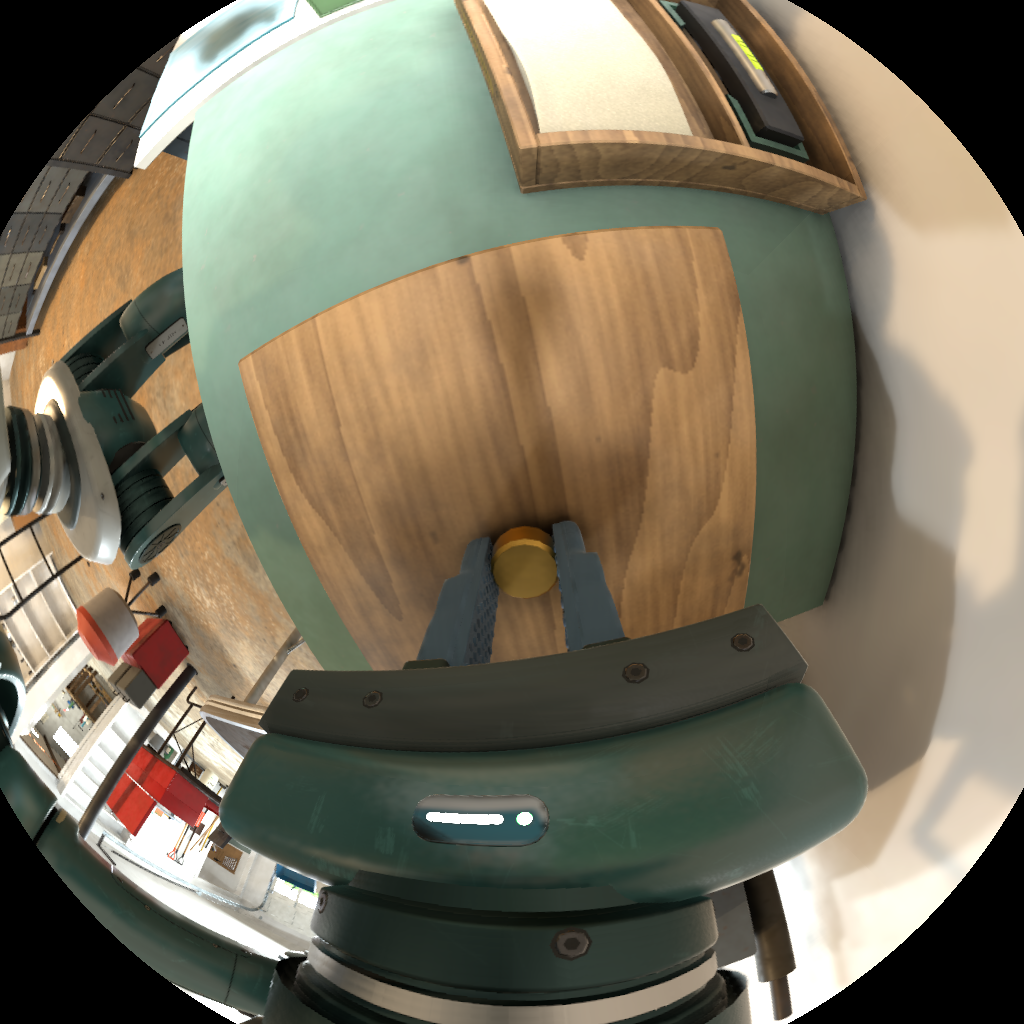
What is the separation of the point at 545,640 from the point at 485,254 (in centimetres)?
18.2

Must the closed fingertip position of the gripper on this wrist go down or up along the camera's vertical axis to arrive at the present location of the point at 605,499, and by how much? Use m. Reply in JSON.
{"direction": "up", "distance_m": 0.022}

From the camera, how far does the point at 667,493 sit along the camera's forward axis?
0.143 meters

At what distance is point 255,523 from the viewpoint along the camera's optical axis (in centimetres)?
23.4

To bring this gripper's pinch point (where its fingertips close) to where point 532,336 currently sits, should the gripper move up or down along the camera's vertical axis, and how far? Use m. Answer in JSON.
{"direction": "up", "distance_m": 0.082}

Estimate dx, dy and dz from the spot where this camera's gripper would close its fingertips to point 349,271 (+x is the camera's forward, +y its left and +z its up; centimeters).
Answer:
(1.1, 10.5, 16.3)

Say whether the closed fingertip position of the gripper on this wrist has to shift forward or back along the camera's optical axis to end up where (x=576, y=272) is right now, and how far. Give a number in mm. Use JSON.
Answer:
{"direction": "back", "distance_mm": 42}

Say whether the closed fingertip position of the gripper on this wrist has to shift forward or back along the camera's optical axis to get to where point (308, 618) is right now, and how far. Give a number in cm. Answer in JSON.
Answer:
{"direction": "forward", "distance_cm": 11.8}

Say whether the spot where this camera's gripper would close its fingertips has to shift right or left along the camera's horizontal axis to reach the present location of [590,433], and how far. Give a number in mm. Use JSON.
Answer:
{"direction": "right", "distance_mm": 25}

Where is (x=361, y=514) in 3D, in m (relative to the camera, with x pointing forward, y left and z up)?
(0.152, 0.070, -0.001)

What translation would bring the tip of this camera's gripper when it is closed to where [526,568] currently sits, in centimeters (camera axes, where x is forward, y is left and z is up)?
(-1.8, 0.0, -0.5)

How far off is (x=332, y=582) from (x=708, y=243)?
0.794ft

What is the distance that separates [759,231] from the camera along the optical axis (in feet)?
0.444

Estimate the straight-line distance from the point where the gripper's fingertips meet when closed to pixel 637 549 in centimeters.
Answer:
5.2

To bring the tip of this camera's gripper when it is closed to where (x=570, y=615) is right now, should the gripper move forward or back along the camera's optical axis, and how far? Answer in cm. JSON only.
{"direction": "back", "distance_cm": 6.1}

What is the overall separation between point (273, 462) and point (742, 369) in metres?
0.220

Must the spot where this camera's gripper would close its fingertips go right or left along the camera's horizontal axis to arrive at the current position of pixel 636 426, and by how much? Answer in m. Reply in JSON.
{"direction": "right", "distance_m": 0.044}

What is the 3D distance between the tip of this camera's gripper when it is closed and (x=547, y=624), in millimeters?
48

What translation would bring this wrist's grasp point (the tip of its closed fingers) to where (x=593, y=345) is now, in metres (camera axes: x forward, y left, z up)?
(-0.031, -0.025, 0.080)

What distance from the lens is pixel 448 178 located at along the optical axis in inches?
5.44
